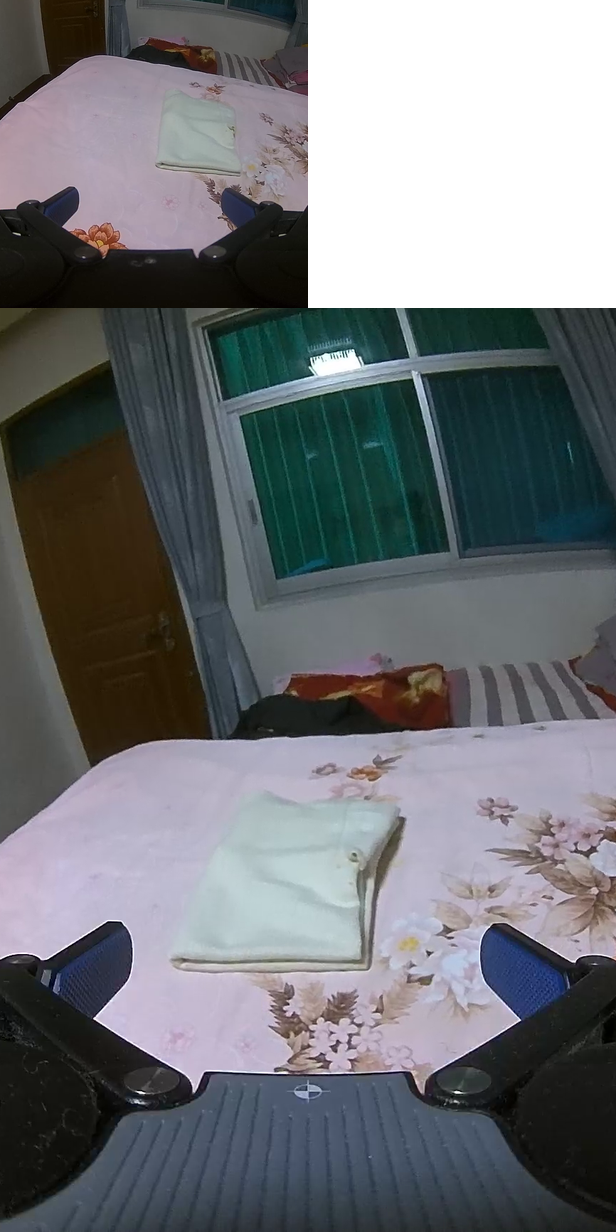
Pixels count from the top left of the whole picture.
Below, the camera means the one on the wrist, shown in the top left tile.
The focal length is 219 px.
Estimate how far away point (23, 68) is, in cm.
213.6
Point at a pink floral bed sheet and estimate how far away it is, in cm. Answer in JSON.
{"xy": [85, 126], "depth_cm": 53.1}
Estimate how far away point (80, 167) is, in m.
0.429
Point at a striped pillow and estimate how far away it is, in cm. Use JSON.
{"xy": [244, 66], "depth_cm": 173.9}
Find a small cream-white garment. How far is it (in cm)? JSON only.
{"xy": [198, 133], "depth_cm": 48.7}
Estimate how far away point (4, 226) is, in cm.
6.4
